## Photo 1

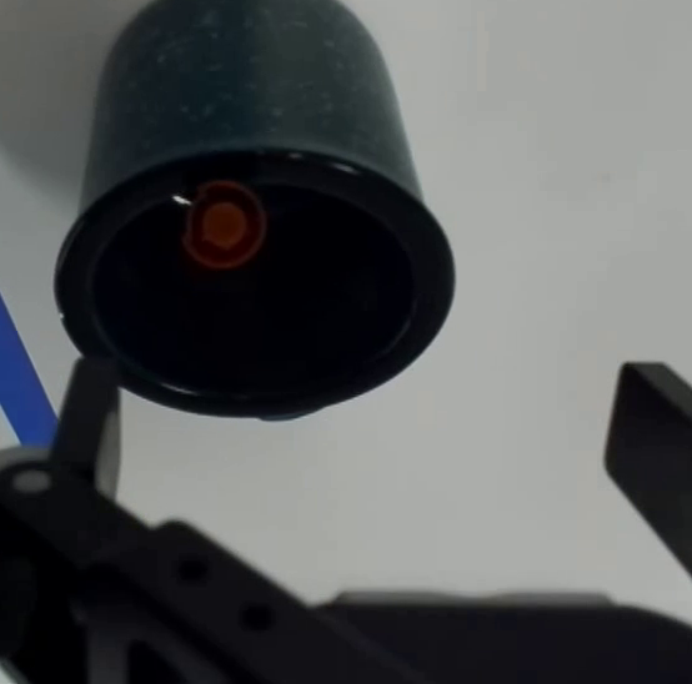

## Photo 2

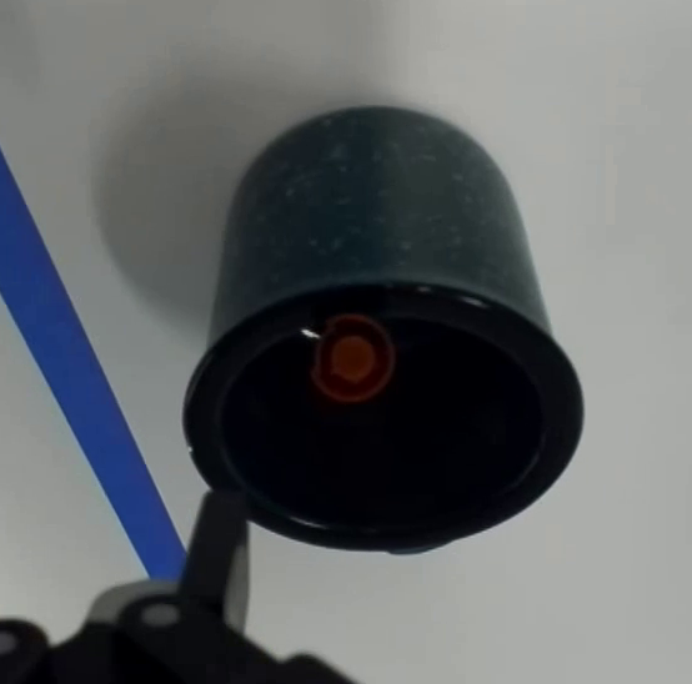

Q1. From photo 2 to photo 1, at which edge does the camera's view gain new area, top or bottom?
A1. bottom

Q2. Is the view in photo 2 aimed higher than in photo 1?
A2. yes

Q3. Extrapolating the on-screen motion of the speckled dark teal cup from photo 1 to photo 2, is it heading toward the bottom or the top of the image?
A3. the bottom

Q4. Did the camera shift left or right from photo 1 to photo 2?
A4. left

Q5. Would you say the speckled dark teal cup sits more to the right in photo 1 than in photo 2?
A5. no

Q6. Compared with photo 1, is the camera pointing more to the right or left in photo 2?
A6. left

